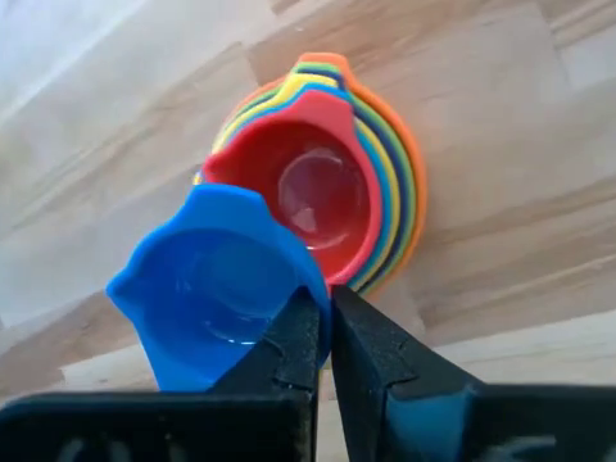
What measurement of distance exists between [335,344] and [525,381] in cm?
15.2

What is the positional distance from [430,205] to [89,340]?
0.26m

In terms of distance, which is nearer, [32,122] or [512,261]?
[512,261]

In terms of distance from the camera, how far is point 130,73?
9.21 inches

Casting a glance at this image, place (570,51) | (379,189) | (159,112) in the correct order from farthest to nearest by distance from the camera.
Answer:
(159,112) > (570,51) > (379,189)

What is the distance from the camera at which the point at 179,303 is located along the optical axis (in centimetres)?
11.6

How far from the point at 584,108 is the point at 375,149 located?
0.303 feet

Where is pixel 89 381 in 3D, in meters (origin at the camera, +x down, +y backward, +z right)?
(0.116, -0.309, -0.168)

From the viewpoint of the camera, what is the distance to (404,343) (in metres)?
0.07

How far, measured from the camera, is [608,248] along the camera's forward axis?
174 mm

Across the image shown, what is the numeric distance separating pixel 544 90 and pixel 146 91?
0.20m

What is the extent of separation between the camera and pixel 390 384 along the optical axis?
0.200 ft

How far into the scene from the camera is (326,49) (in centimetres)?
19.4

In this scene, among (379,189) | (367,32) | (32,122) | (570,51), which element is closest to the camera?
(379,189)

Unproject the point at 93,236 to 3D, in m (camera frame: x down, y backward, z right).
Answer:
(0.004, -0.273, -0.146)

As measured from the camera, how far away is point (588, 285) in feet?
0.59

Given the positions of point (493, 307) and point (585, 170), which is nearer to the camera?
point (585, 170)

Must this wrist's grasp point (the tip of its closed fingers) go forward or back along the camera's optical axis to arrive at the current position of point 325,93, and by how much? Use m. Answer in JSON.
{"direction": "forward", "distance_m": 0.024}

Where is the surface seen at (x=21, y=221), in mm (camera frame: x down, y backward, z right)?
(-7, -296, -213)

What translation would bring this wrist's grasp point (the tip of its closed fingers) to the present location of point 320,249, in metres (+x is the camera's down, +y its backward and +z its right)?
(-0.012, -0.050, 0.000)

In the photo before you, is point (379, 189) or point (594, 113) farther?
point (594, 113)

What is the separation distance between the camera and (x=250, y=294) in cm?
11.7

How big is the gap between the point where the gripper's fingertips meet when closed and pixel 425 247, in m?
0.10

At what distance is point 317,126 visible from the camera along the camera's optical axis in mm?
133

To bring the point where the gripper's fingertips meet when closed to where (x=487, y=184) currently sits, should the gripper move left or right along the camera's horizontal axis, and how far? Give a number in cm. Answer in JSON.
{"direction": "right", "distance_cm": 7.3}

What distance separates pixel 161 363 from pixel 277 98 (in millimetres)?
92

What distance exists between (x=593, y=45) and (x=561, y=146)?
38 millimetres
